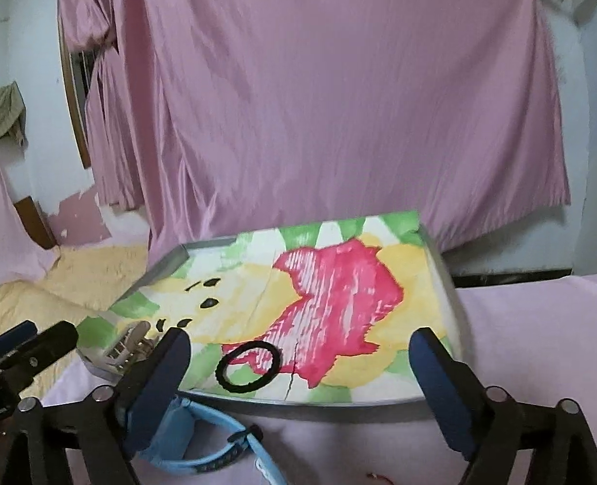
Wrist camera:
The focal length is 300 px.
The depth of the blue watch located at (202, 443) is 0.170m.
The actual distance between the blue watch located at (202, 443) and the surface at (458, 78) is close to 1.041m.
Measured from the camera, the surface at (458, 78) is 0.739m away.
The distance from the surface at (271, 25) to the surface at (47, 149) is 1.828m.
